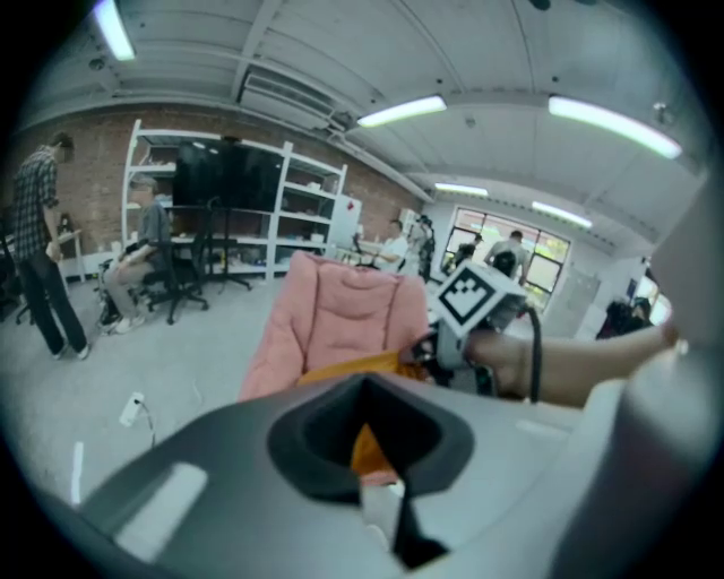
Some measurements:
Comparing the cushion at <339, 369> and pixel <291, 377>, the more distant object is the cushion at <339, 369>.
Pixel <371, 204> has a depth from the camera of 3.89 metres.
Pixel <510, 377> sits 0.14 metres from the camera.
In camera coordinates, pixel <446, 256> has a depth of 4.92 metres.
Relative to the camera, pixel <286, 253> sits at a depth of 2.57 metres.
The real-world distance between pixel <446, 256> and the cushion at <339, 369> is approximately 5.27 metres.
